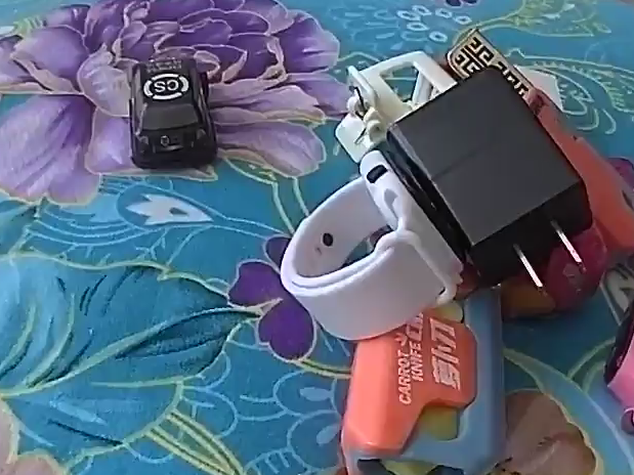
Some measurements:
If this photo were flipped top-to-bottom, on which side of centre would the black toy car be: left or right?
Left.
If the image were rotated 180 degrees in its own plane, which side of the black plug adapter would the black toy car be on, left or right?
Right.
